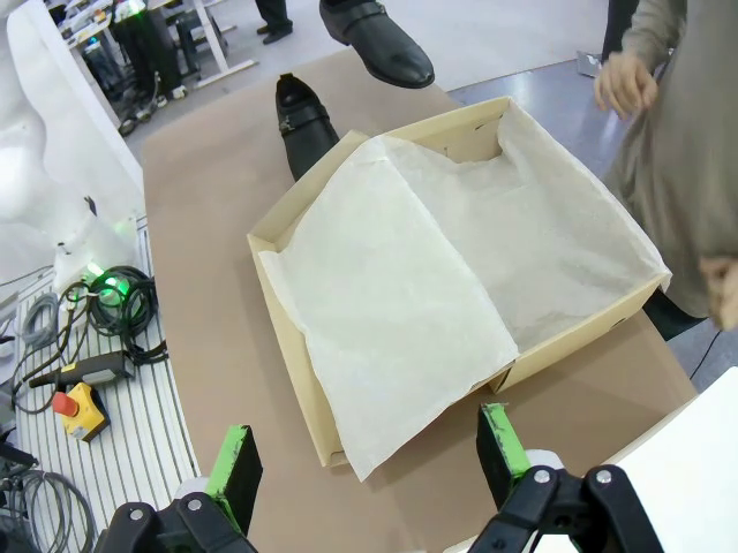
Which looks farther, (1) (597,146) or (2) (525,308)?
(1) (597,146)

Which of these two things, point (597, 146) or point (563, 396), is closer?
point (563, 396)

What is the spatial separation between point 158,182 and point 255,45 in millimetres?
2710

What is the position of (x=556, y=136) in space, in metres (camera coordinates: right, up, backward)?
(0.867, 0.687, -1.664)

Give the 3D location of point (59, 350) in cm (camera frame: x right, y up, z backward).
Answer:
(-65.6, -13.2, -74.0)

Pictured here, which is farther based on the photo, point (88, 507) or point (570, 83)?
point (570, 83)

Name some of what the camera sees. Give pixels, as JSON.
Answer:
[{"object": "box", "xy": [587, 330]}]

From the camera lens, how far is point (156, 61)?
2.56 m

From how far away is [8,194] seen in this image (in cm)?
51.7

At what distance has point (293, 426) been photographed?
0.48 m

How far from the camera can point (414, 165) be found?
0.51 metres

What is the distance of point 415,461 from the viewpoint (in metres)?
0.42

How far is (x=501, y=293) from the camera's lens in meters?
0.48

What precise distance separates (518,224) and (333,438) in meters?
0.35

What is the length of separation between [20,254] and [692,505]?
284.3 cm

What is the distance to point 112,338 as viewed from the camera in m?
0.76

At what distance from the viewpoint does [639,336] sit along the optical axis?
448 millimetres

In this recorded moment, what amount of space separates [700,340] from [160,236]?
5.287 ft
